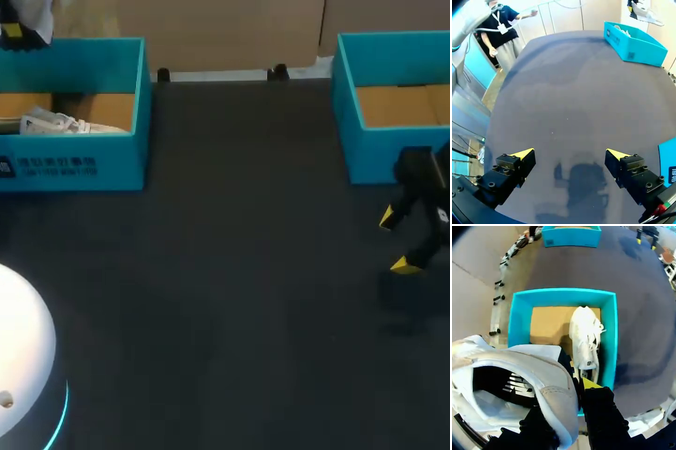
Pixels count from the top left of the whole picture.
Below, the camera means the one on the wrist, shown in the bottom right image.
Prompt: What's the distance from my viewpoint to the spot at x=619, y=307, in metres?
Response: 0.364 metres.

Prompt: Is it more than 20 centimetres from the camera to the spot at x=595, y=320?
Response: Yep.

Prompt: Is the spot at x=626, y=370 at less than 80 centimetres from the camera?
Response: Yep.

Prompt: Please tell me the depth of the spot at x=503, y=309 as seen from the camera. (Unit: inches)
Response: 48.7 inches.

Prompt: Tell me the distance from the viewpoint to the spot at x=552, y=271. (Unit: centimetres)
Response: 38.9 centimetres.

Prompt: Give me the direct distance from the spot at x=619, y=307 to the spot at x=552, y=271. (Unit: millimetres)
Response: 348 millimetres.

